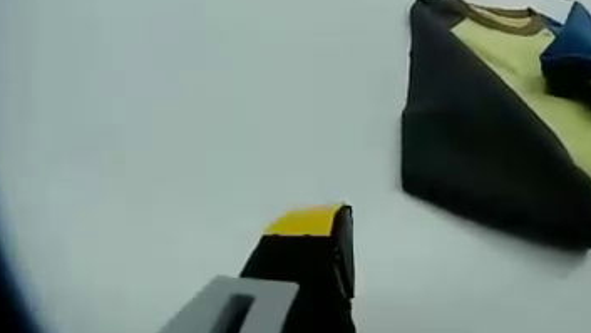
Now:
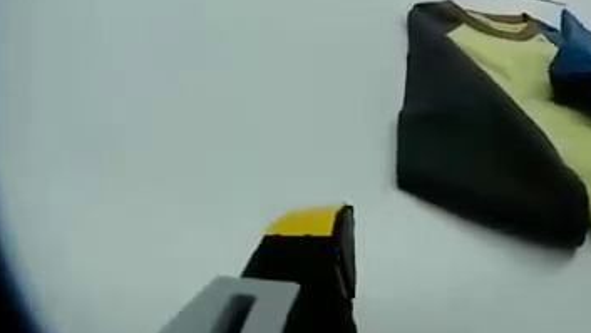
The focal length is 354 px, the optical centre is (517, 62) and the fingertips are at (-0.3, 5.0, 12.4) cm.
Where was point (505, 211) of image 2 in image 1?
[512, 212]
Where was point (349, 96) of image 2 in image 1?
[350, 94]
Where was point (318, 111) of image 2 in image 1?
[319, 109]
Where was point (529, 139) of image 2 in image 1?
[538, 138]
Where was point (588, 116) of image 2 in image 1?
out of view
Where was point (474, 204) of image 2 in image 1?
[481, 205]
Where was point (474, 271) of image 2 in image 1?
[479, 272]
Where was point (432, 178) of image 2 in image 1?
[438, 178]
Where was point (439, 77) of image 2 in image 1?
[444, 74]
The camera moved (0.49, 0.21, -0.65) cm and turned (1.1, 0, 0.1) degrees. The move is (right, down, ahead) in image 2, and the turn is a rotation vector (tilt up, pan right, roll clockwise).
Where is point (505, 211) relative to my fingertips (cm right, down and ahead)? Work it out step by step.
In image 1: (512, 212)
Lens distortion: small
Without the rotation = (512, 212) rotated by (-1.1, 0, -0.1) degrees = (512, 220)
Parallax in y = 220 − 211 = 9 px, too small to triangulate
Depth ≈ 20.3 cm
Right of the camera ≈ -0.7 cm
Down from the camera ≈ 9.2 cm
Offset = (right, down, depth) − fingertips = (-0.7, 9.2, 20.3) − (-0.3, 5.0, 12.4) = (-0.4, 4.2, 7.9) cm
If I closed now, would that point be between the fingertips? no
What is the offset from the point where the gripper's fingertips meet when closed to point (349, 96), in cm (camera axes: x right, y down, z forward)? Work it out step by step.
In image 1: (350, 94)
Lens distortion: too large to triangulate
Depth ≈ 24.1 cm
Right of the camera ≈ -12.5 cm
Down from the camera ≈ 2.5 cm
Offset = (right, down, depth) − fingertips = (-12.5, 2.5, 24.1) − (-0.3, 5.0, 12.4) = (-12.2, -2.5, 11.7) cm
If I closed now, would that point be between the fingertips? no
